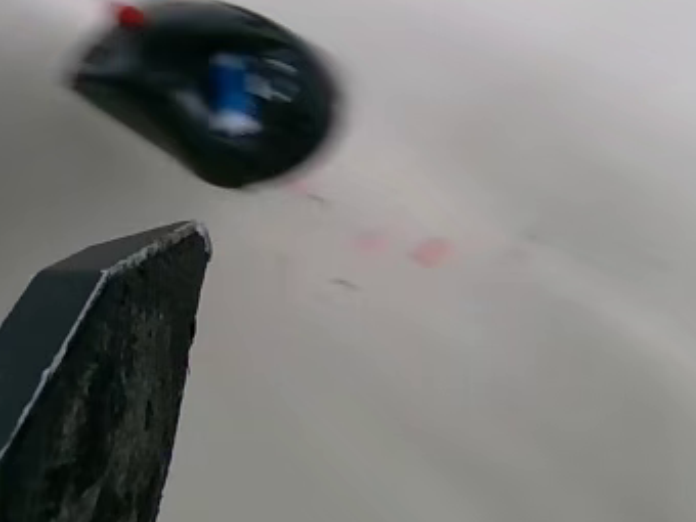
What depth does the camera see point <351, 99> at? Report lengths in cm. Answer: Approx. 28.6 cm
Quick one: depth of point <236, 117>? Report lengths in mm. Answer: Approx. 261 mm
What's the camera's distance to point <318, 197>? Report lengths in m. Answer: Approx. 0.262 m
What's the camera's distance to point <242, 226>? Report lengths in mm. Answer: Approx. 260 mm
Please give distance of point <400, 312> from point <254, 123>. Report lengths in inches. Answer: Approx. 3.2 in
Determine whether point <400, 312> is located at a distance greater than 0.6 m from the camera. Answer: No
